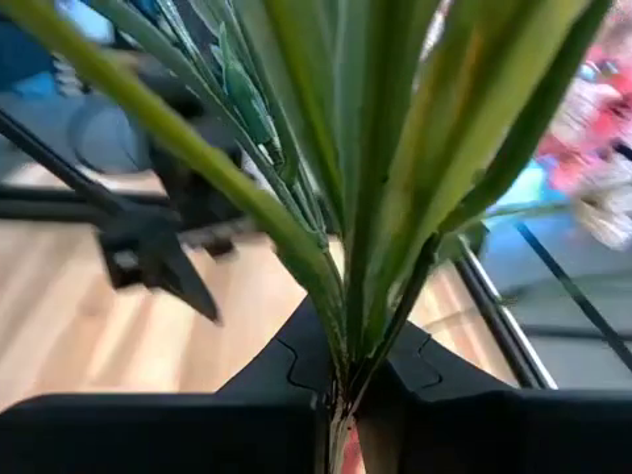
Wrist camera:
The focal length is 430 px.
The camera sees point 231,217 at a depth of 34 cm.
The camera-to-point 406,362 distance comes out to 7 cm.
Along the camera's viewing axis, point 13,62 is 308 cm out.
